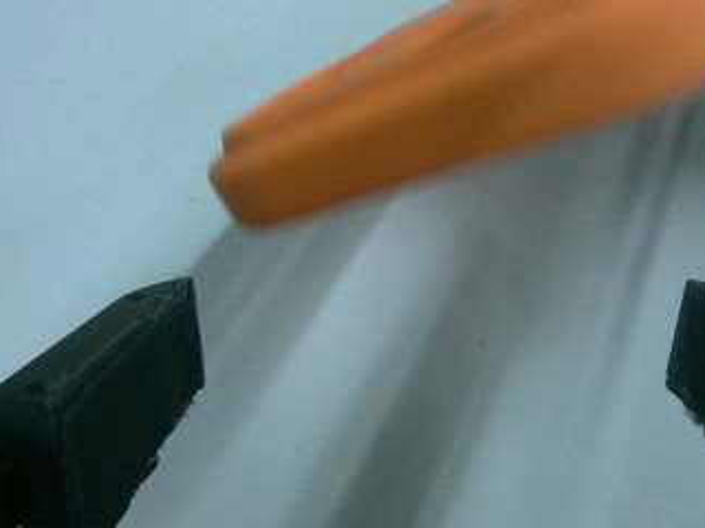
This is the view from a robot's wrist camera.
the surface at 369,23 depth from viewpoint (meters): 0.251
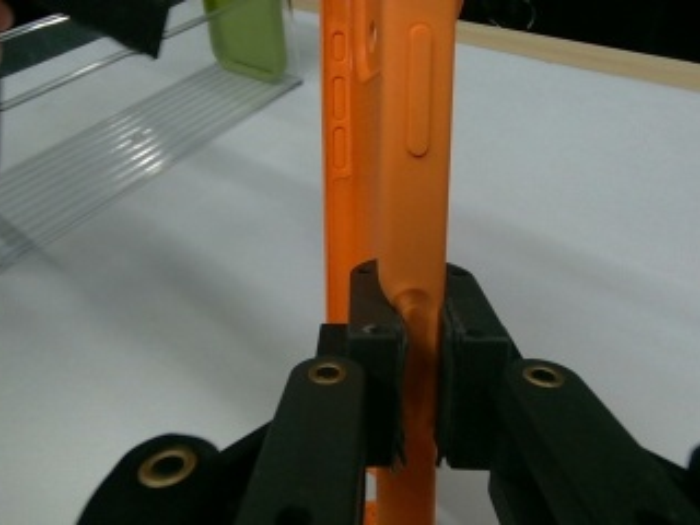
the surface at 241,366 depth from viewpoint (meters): 0.200
